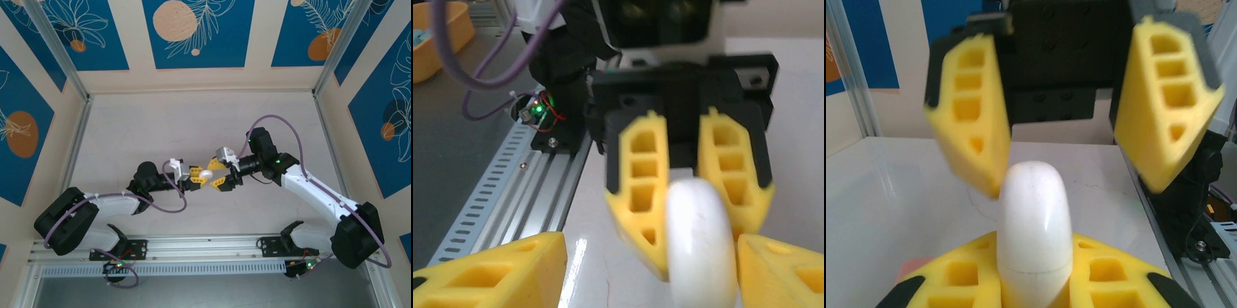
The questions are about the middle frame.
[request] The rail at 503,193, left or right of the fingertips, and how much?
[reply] Roughly 18.6 centimetres left.
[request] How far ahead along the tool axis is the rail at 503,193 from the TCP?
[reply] 23.8 centimetres ahead.
